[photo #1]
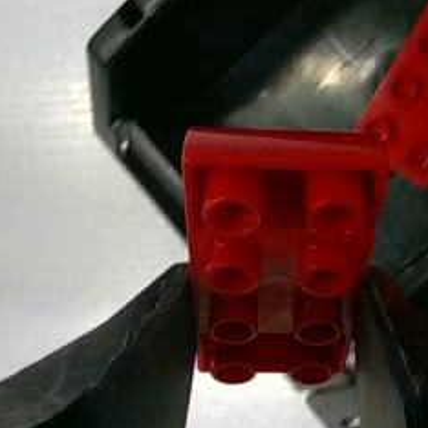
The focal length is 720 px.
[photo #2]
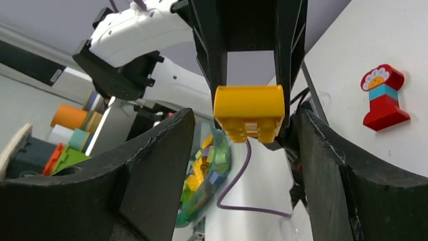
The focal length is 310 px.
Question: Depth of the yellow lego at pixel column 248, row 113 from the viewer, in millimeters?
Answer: 141

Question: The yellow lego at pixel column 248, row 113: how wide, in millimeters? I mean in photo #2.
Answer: 32

